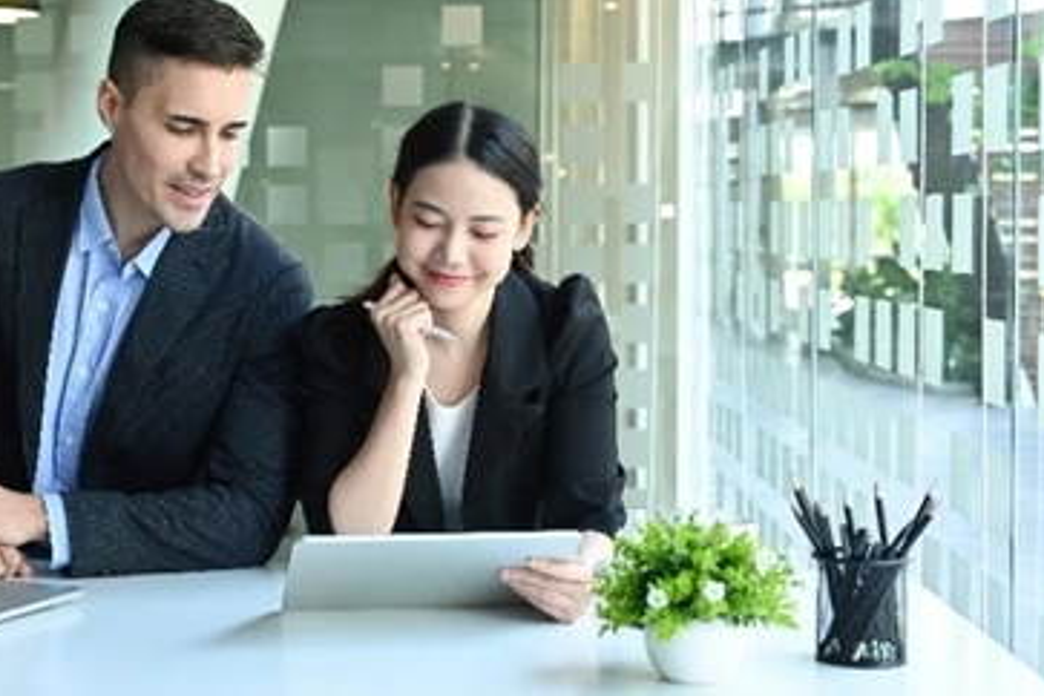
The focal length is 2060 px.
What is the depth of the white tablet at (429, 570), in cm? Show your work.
Endpoints: (289, 560), (574, 556)
Actual size: about 30.7 cm
Apparent size = sqrt((574 - 289)^2 + (560 - 556)^2) = 285 px
Depth = focal length * actual size / apparent size = 2060 * 30.7 / 285 = 221.9 cm
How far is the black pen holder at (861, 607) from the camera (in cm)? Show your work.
Endpoints: (861, 559), (861, 667)
Actual size: about 10.3 cm
Apparent size = 667 - 559 = 108 px
Depth = focal length * actual size / apparent size = 2060 * 10.3 / 108 = 196.5 cm
